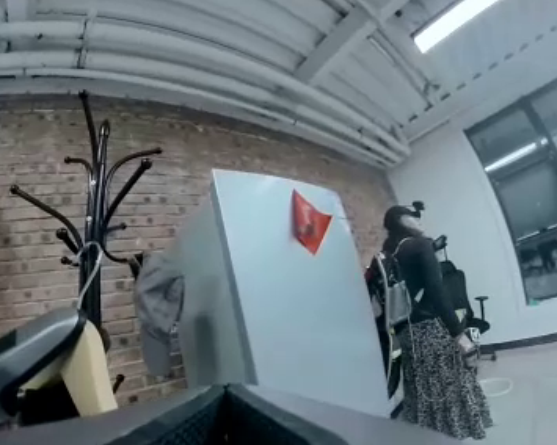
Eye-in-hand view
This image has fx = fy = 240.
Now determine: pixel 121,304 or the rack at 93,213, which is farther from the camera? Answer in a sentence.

I'd go with pixel 121,304.

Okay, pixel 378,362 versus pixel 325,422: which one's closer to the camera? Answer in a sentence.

That would be pixel 325,422.

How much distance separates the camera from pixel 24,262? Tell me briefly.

Somewhere near 0.622 m.

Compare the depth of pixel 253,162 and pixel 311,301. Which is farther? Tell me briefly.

Probably pixel 253,162.

